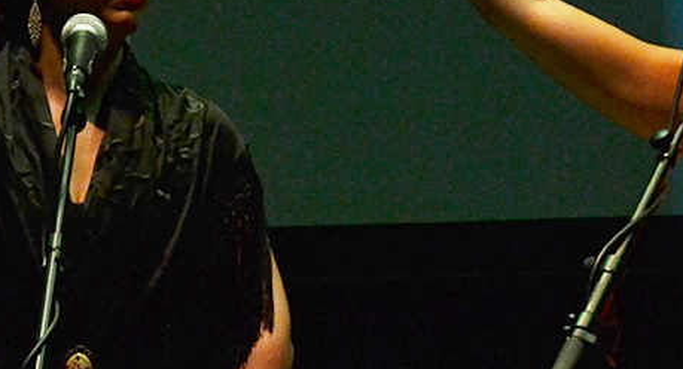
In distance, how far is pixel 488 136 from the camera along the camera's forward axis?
24.4 feet

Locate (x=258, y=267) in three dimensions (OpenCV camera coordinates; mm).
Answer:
(-115, 114, 5365)

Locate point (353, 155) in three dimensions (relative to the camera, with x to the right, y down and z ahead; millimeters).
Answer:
(23, -56, 7509)

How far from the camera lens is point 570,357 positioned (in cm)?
403

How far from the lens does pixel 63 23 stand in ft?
17.6

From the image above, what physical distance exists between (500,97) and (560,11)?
2.10m

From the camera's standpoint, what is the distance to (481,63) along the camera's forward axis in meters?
7.52

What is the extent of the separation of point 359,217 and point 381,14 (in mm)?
407

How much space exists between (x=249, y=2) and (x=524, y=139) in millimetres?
632

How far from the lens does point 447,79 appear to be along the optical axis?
295 inches

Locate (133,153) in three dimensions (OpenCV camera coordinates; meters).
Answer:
(-0.28, -0.04, 5.22)

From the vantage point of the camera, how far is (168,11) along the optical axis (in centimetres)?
770

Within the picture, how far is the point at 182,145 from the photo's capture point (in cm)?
533

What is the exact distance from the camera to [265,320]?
5310 millimetres

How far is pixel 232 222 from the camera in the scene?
5.36 m

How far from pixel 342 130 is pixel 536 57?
2.17m

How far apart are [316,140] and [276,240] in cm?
22

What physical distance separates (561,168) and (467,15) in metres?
0.39
